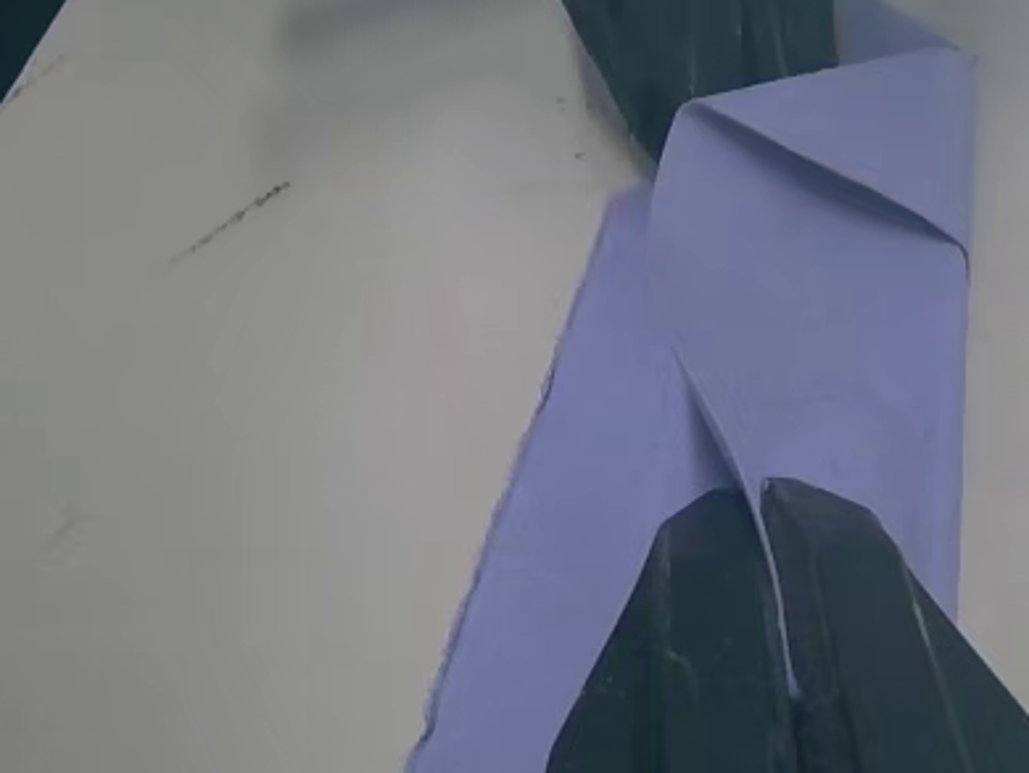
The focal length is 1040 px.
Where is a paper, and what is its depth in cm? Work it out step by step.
Position in the image: (771, 302)
Endpoints: (555, 369), (956, 516)
Size in pixels = √((956 − 555)² + (516 − 369)²) = 427 px
True size ≈ 4.6 cm
Distance from the camera = focal length × true size ÷ size in pixels = 1040 × 4.6 ÷ 427 = 11.2 cm
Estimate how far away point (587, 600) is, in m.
0.100
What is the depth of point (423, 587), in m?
0.102
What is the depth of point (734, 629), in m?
0.072
